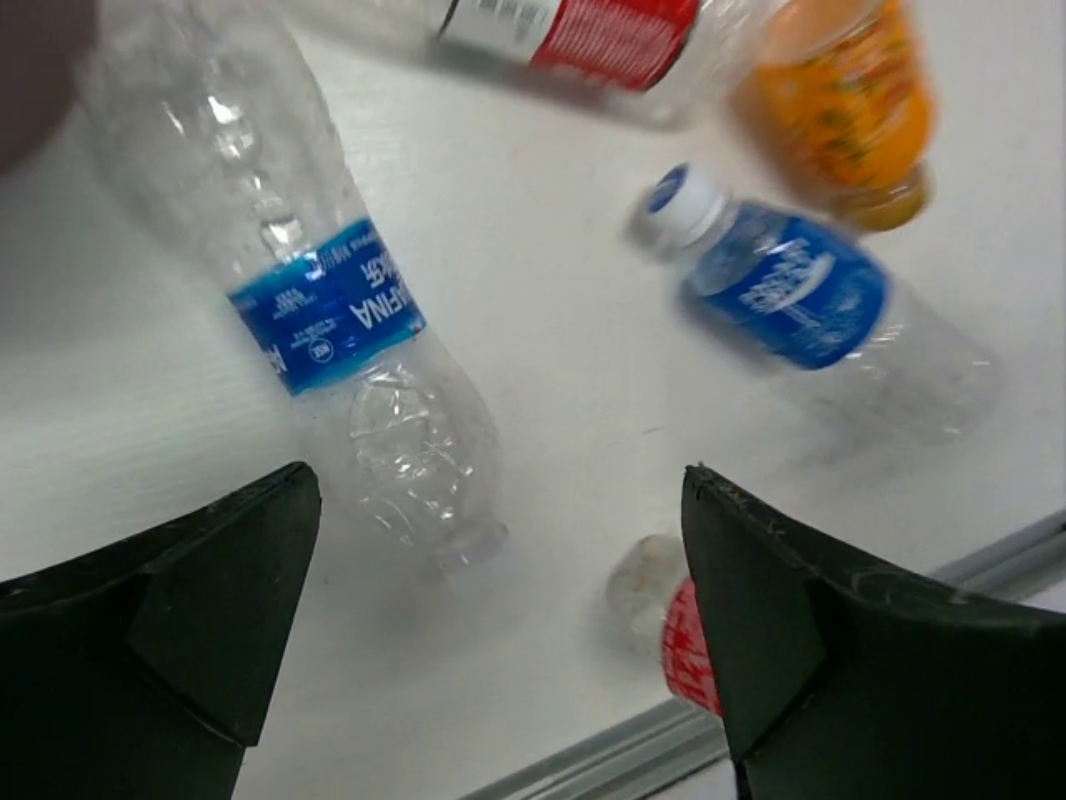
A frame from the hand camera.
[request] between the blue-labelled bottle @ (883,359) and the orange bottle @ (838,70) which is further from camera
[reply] The blue-labelled bottle
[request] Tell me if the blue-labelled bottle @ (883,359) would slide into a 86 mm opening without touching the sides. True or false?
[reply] True
